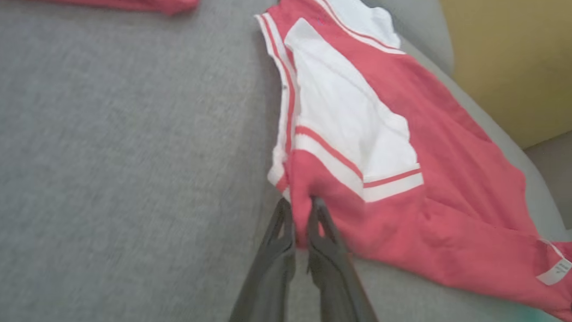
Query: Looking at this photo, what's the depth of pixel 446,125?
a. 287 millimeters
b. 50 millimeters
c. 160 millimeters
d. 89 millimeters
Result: a
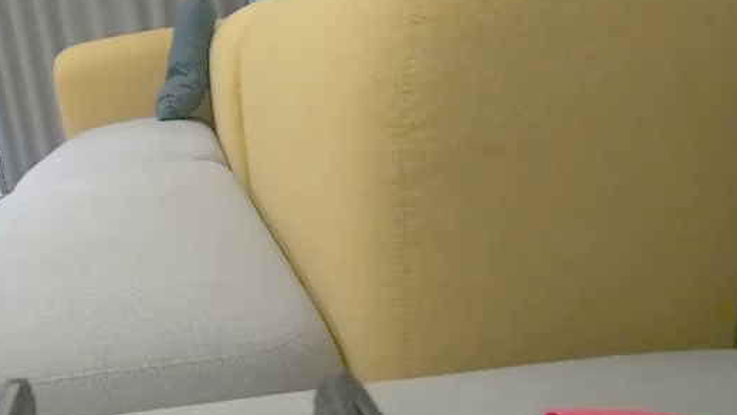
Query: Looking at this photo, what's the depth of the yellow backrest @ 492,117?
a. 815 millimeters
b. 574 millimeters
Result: b
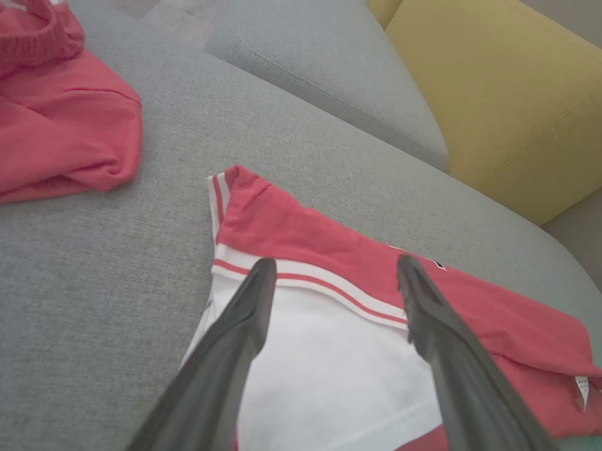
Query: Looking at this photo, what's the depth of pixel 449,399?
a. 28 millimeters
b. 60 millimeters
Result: b
